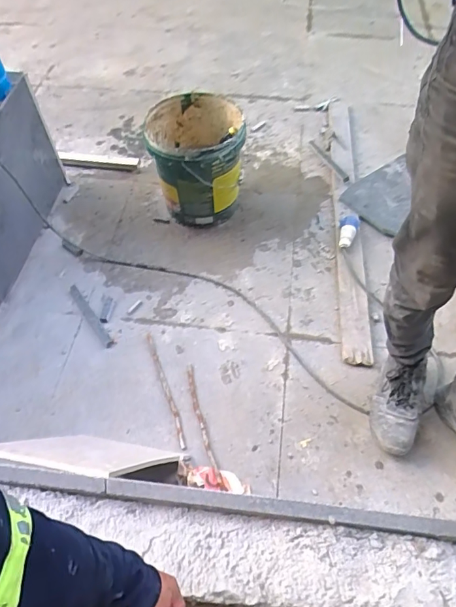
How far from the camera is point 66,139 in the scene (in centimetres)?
172.7

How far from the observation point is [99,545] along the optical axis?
50.1cm

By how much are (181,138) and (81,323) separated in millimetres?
649

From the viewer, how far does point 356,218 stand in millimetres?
1415

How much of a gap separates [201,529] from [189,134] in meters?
1.137

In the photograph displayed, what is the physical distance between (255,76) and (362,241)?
0.875m

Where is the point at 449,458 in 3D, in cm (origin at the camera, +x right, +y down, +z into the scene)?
(51.5, 36.0, 107.7)

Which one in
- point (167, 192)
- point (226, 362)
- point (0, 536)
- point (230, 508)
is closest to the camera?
point (0, 536)

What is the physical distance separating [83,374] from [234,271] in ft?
1.697

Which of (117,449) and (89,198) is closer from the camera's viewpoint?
(117,449)

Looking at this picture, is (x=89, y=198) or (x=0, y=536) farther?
(x=89, y=198)

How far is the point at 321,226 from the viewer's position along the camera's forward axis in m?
1.445

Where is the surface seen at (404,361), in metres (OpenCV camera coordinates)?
(0.402, 0.133, 1.055)

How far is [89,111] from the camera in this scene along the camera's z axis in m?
1.792

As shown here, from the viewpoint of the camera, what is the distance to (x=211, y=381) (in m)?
1.206

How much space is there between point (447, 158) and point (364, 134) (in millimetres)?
1127

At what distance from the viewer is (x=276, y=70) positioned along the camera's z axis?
1799 mm

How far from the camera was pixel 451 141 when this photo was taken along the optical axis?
58.0cm

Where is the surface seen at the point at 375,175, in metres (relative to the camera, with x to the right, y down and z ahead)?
(0.481, -0.415, 1.508)

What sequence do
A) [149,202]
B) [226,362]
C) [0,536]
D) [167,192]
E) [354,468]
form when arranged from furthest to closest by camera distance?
[149,202]
[167,192]
[226,362]
[354,468]
[0,536]

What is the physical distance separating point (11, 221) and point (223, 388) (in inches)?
30.23

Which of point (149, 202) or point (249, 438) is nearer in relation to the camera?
point (249, 438)

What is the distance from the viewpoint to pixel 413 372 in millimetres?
1058
